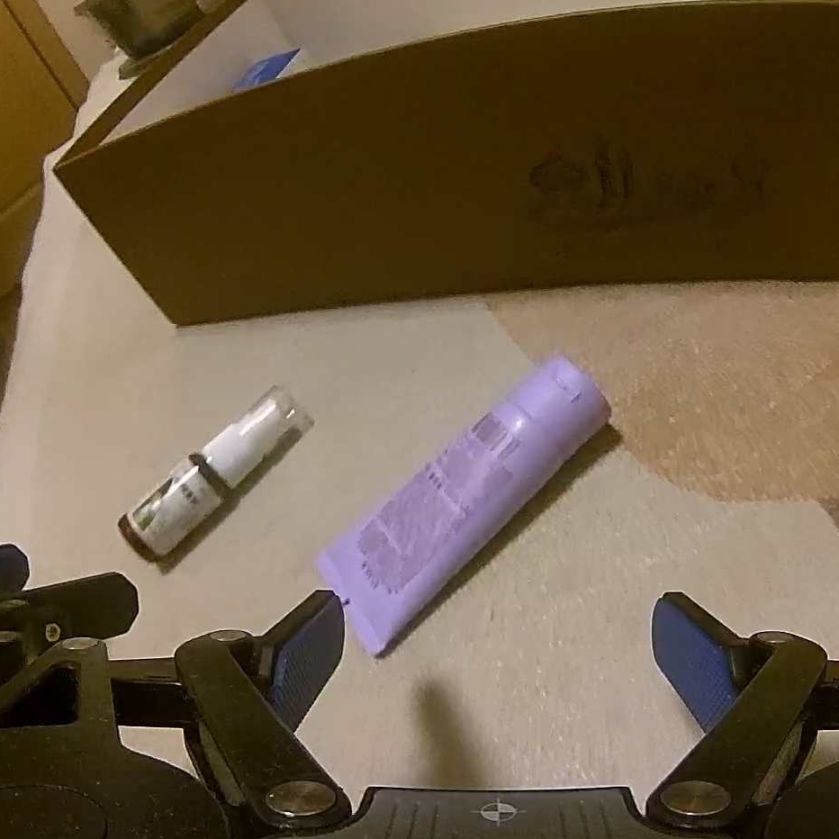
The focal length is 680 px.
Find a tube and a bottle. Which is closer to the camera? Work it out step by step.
Tube: at (464, 509), depth ≈ 20.8 cm
Bottle: at (216, 471), depth ≈ 25.0 cm
Depths: 20.8 < 25.0
Closer: tube
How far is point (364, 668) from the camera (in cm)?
20.7
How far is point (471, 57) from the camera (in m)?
0.189
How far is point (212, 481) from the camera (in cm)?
24.9
